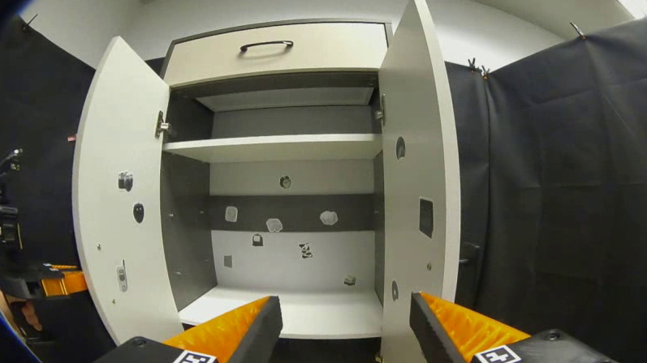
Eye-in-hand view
Question: Locate the dark handle with one point.
Answer: column 266, row 45

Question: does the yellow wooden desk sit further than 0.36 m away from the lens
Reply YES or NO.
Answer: Yellow wooden desk not visible

